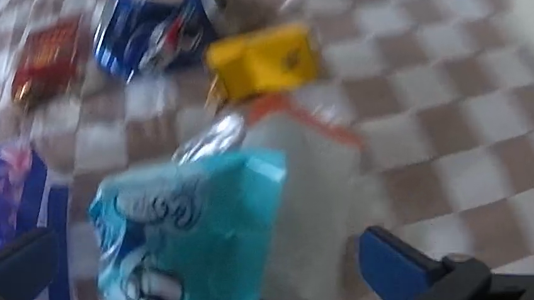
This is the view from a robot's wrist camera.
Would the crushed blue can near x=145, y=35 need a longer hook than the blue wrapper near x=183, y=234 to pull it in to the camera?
yes
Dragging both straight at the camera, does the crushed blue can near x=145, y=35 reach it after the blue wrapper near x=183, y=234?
yes
